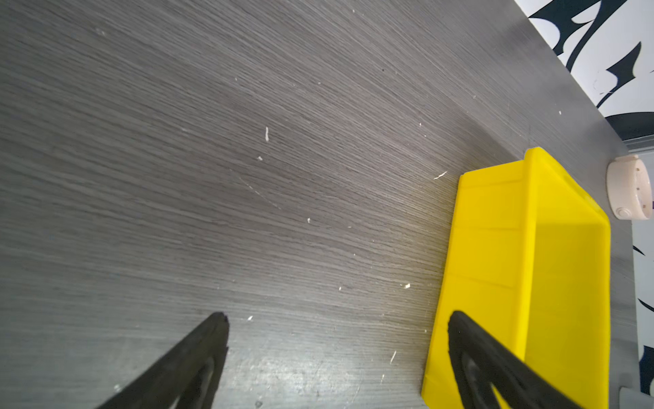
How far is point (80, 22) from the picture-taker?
0.13 m

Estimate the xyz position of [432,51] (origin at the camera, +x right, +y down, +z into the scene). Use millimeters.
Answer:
(119, -158, 261)

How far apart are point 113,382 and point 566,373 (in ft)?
1.25

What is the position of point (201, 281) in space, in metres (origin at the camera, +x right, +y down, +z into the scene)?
(-0.078, 0.047, 0.141)

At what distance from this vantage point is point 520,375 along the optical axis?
6.3cm

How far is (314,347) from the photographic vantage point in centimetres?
17.0

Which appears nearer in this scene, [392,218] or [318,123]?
[318,123]

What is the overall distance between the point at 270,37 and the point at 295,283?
17.6 centimetres

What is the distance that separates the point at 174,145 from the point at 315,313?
0.14m

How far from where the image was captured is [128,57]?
13.4 cm

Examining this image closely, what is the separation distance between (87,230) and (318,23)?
0.21 meters

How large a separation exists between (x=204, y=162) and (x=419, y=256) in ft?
0.66

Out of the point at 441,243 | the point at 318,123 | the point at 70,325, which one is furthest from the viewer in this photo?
the point at 441,243

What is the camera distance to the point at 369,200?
0.667 feet

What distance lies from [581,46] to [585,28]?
38 mm

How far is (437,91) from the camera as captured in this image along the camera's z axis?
10.18 inches

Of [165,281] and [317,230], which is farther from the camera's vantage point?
[317,230]

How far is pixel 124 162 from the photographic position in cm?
12.9

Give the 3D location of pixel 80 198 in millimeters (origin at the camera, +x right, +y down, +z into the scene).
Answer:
(-131, -1, 120)

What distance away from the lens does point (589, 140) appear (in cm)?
47.1

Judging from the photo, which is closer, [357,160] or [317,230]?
[317,230]

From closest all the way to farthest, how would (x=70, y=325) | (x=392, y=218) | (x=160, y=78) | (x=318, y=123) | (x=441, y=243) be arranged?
(x=70, y=325)
(x=160, y=78)
(x=318, y=123)
(x=392, y=218)
(x=441, y=243)

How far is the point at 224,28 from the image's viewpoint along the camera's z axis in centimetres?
16.0
